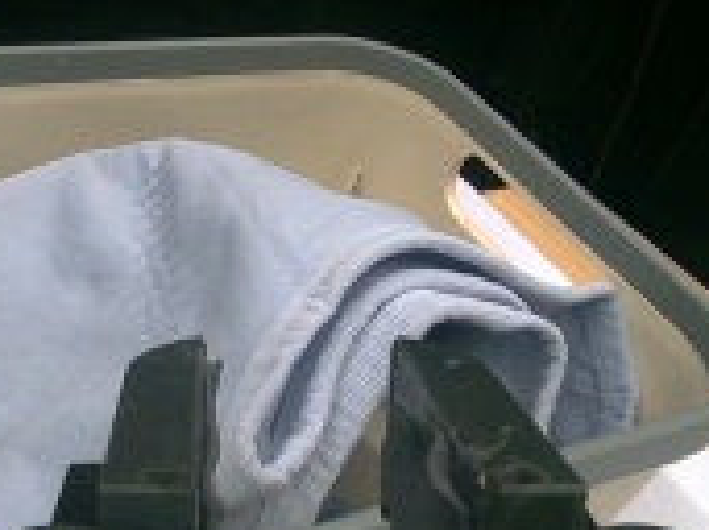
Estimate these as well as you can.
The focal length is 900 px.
**Depth-wise, which is further back, the tub at (176, 60) or the cloth at (10, 358)? Answer in JSON.**
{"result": "tub"}

**Of point (661, 35) and point (209, 320), which one is farther from the camera? Answer in JSON.**
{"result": "point (661, 35)"}

**Tell me the distance from the camera to point (43, 366). Give it in cm. Answer in JSON.**
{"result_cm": 23.6}

**Which of these two is further from the camera: point (143, 374), point (43, 60)? Answer in JSON.**
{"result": "point (43, 60)"}

